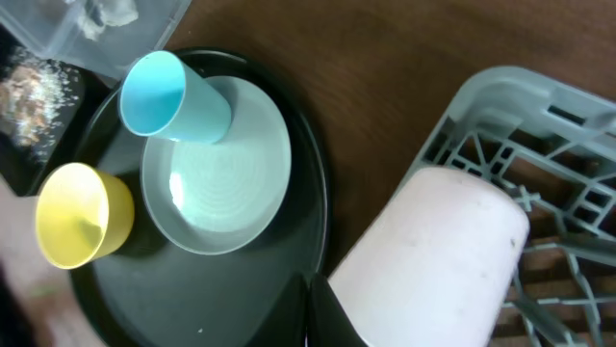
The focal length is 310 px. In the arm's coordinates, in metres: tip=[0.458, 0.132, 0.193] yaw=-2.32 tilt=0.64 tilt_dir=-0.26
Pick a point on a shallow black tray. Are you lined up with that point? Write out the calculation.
Shallow black tray: at (166, 297)
Spot straight below the gripper: (379, 239)
Error right in the image ~ -0.240 m
Error up in the image ~ -0.073 m
Image right, in the arm's axes = (cos(yaw), sin(yaw)) = (cos(-2.32), sin(-2.32)) = (-0.681, -0.732)
Image up, in the arm's axes = (-sin(yaw), cos(yaw)) = (0.732, -0.681)
Move = error right * image right + error up * image up = -0.240 * (-0.681, -0.732) + (-0.073) * (0.732, -0.681) = (0.110, 0.225) m
New position = tip + move = (0.458, 0.132) + (0.110, 0.225) = (0.568, 0.357) m
Length of the move = sqrt(0.110**2 + 0.225**2) = 0.250 m
Lined up (within 0.02 m)? 0.250 >= 0.02, so no
